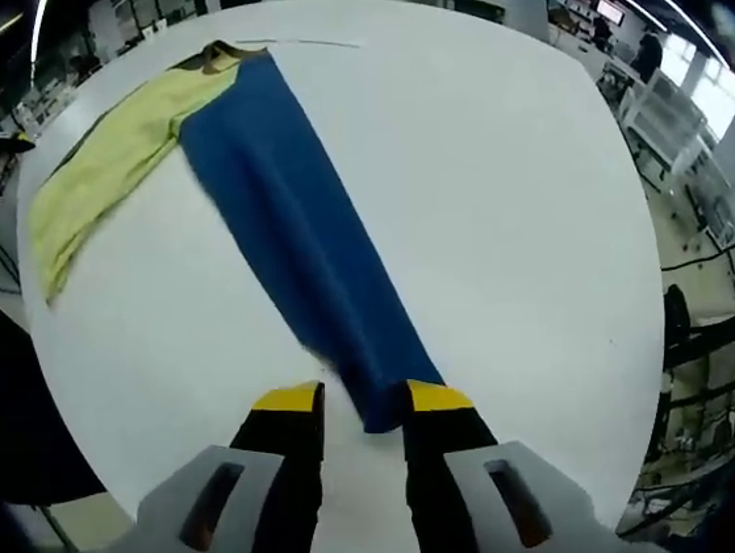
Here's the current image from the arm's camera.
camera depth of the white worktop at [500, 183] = 0.187 metres
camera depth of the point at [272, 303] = 0.144 metres
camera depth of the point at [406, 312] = 0.142 metres
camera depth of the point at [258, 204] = 0.165 metres
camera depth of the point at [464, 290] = 0.149 metres
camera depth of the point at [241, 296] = 0.145 metres
